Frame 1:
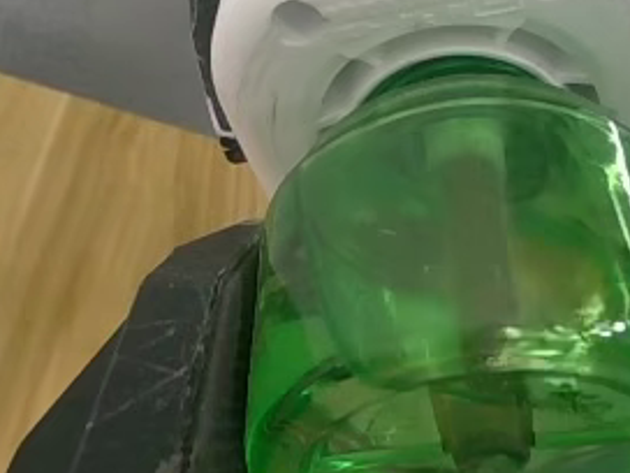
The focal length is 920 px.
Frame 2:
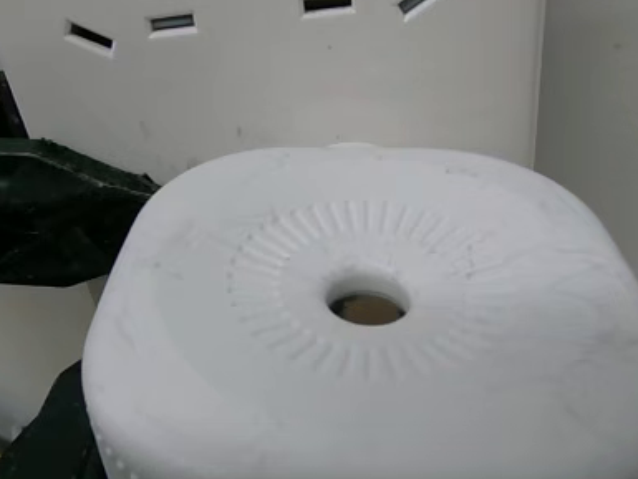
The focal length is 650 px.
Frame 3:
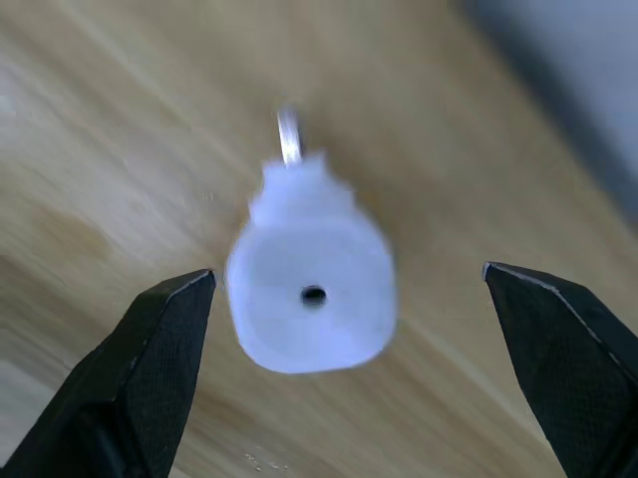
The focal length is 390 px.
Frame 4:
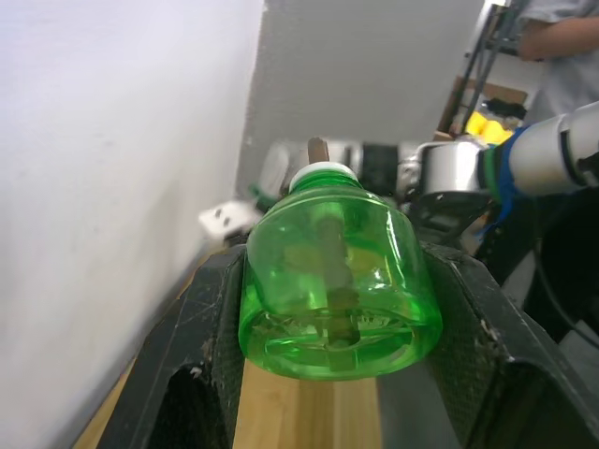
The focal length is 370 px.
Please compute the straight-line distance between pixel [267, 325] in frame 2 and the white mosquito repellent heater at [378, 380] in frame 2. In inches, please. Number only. 0.5
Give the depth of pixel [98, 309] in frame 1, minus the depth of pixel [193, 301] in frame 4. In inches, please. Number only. 13.6
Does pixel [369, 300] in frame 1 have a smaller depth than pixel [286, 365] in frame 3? Yep.
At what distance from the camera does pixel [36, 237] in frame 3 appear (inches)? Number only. 5.1
